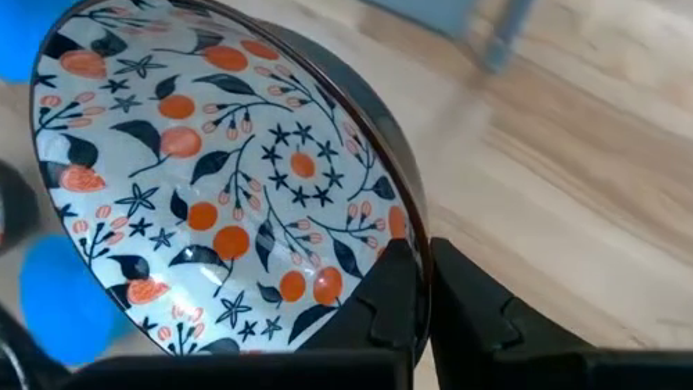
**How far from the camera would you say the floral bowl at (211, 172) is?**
Around 15.8 centimeters.

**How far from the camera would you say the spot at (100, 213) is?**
Around 16.0 centimeters.

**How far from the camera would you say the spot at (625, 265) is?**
Around 26.4 centimeters.

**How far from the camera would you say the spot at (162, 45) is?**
Around 13.2 centimeters.

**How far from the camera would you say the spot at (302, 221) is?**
Around 15.2 centimeters.

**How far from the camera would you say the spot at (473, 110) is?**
Around 29.4 centimeters.

